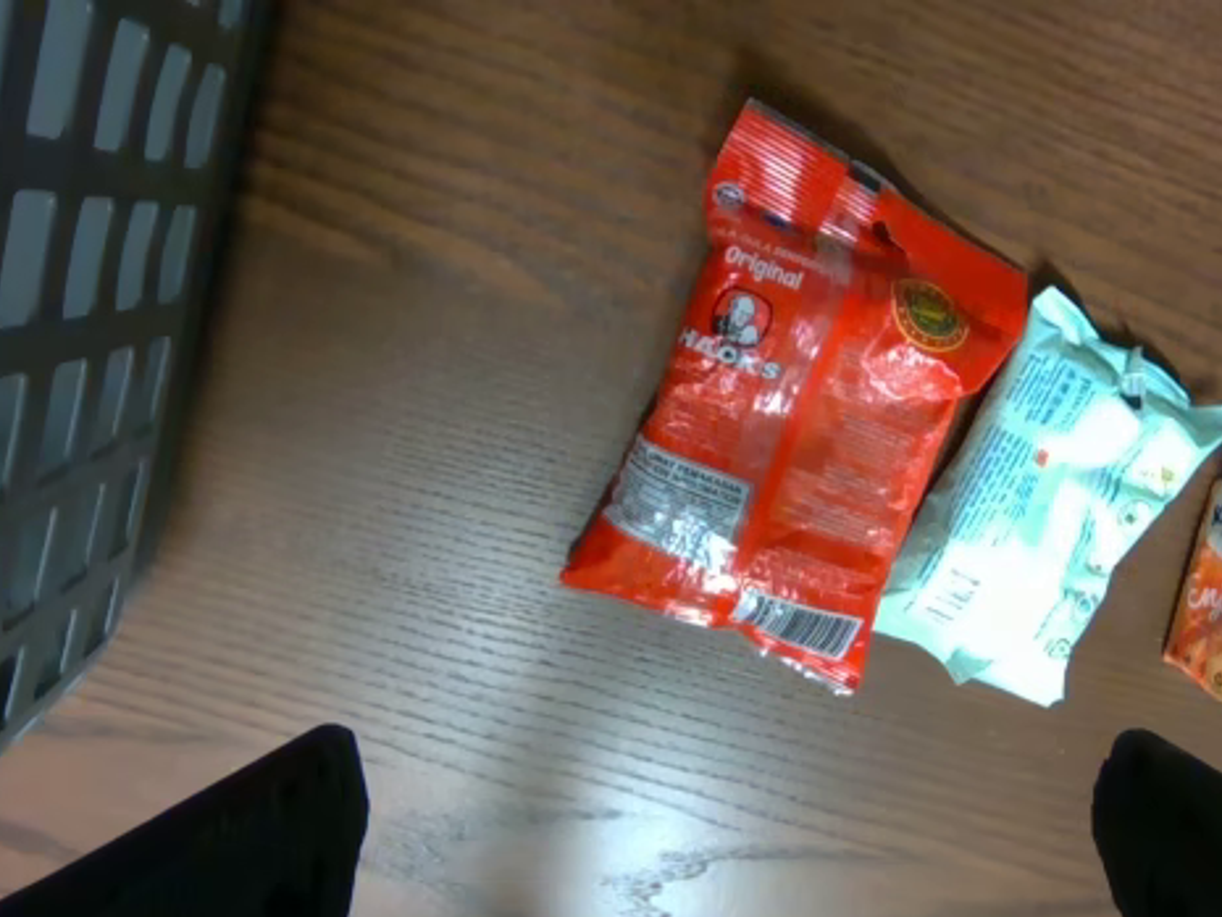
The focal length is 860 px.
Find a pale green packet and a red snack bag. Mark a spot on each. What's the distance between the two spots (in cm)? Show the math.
Pale green packet: at (1076, 461), depth: about 28.4 cm
Red snack bag: at (855, 316), depth: about 26.0 cm
Offset in the image plane: about 8.9 cm
Depth offset = 28.4 - 26.0 = 2.4 cm
Straight-line distance = sqrt(offset in the image plane^2 + depth offset^2) = sqrt(8.9^2 + 2.4^2) = 9.2 cm
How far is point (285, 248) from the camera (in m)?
0.275
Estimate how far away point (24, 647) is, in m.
0.208
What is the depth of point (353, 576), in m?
0.302
